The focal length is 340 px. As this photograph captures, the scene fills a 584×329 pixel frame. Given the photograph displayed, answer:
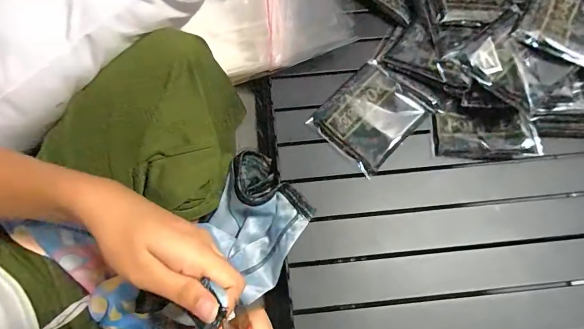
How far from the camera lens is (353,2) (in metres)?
0.581

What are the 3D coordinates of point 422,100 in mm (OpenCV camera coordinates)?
(199, -98, 518)

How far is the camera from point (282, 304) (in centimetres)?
44.4

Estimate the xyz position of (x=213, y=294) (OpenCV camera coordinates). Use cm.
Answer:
(-5.0, 8.2, 21.4)

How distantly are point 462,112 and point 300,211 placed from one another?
0.293 meters

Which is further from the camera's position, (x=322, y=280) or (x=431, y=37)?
(x=431, y=37)

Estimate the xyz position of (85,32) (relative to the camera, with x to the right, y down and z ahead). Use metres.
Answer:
(-0.218, -0.140, 0.357)

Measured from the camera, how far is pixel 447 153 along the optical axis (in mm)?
498

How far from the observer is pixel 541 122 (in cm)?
48.5

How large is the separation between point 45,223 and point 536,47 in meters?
0.659

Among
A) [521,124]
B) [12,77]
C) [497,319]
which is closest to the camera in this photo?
[12,77]

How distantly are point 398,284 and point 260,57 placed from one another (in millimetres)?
388

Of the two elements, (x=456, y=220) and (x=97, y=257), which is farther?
(x=456, y=220)

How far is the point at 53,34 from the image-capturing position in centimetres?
35.5

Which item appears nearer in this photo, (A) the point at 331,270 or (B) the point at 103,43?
(B) the point at 103,43

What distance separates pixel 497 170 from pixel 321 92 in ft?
0.940

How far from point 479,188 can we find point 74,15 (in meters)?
0.552

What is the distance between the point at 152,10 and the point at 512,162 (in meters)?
0.524

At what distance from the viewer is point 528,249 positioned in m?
0.463

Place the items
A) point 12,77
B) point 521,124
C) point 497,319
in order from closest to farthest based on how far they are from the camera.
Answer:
point 12,77
point 497,319
point 521,124

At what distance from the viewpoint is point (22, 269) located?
39.2 cm

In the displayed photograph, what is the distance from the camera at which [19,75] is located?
1.169ft

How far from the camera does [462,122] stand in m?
0.516
